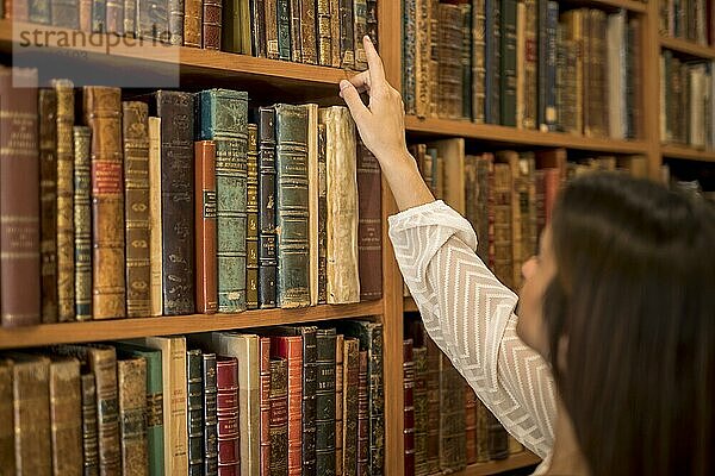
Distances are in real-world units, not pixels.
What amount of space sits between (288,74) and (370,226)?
284 mm

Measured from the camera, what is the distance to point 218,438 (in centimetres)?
139

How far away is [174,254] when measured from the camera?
4.39 ft

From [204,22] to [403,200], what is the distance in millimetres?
411

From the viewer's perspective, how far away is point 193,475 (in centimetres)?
138

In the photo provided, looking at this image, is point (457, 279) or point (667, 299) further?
point (457, 279)

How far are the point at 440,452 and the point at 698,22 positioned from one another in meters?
1.32

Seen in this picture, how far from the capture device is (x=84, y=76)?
4.33 ft

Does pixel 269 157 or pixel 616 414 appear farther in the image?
pixel 269 157

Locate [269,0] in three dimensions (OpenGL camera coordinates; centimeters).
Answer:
(-13, 35, -145)

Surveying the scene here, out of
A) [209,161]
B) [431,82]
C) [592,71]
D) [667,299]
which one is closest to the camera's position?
[667,299]

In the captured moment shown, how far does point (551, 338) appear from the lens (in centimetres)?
115

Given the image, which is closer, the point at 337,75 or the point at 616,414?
the point at 616,414

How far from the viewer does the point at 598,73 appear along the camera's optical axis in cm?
209

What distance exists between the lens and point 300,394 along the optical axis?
1484 mm

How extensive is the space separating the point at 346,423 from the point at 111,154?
0.57 m

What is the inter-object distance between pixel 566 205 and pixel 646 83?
1.17 metres

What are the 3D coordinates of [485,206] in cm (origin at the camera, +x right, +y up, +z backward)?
(24, 6, -182)

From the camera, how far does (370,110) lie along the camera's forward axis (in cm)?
154

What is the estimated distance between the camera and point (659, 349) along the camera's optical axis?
41.7 inches

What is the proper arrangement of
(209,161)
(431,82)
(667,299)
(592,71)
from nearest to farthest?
1. (667,299)
2. (209,161)
3. (431,82)
4. (592,71)

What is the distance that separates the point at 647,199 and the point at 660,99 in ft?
4.06

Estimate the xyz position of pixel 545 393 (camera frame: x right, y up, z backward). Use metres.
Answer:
(0.29, -0.24, -1.52)
